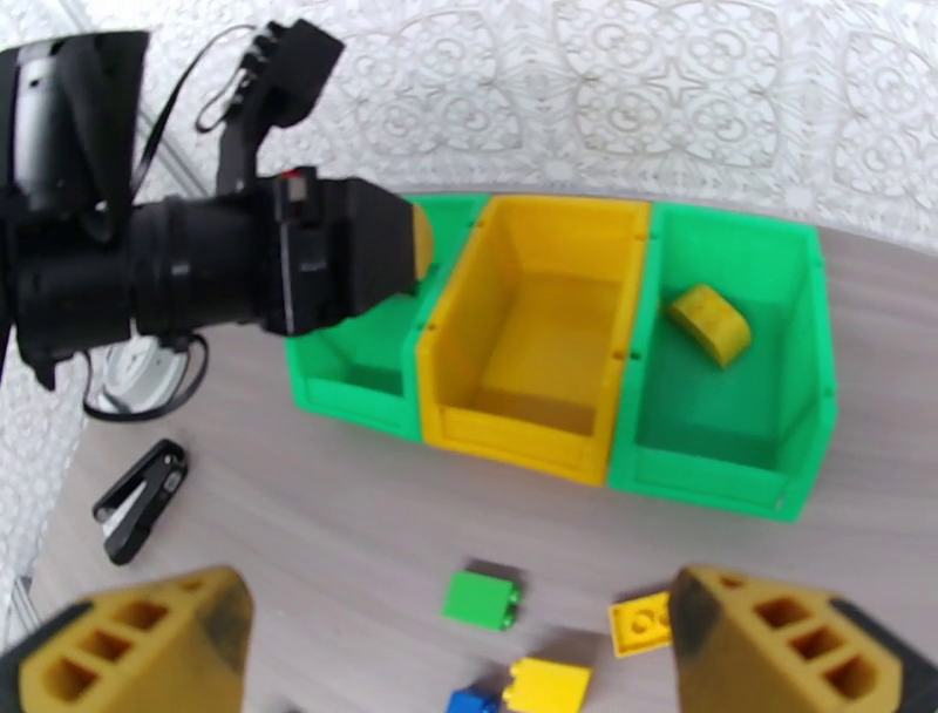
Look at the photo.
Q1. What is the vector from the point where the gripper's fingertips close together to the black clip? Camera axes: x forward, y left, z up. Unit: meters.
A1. (0.303, 0.294, -0.060)

